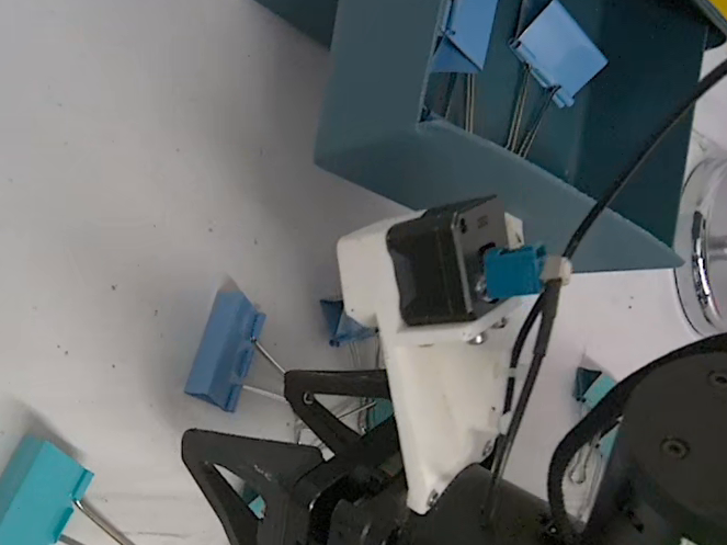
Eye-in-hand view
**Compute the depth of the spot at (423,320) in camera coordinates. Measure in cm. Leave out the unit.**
23.5

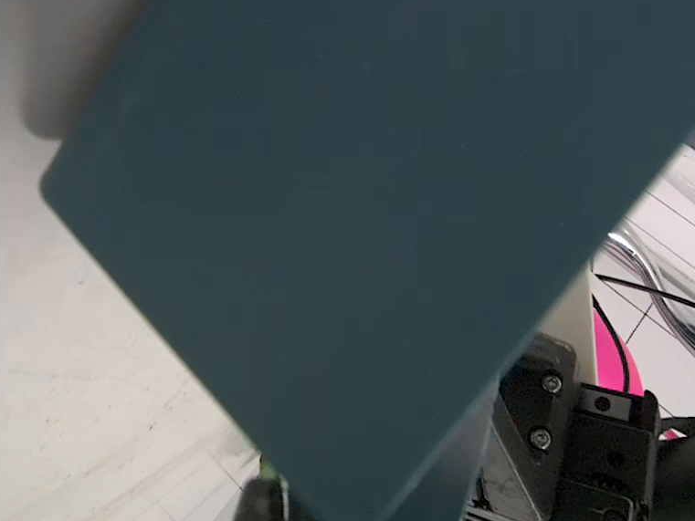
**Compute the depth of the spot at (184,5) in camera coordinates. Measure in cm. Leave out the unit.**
7.5

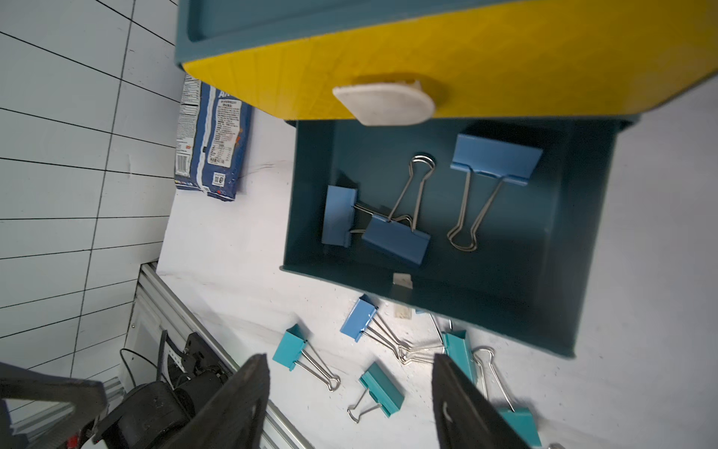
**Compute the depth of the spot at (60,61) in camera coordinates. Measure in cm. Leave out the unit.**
33.7

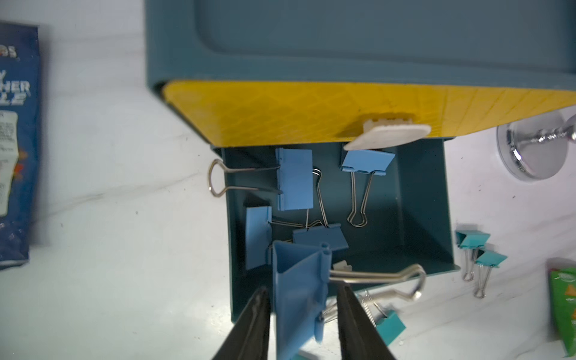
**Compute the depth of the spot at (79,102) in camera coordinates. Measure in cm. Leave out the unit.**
23.5

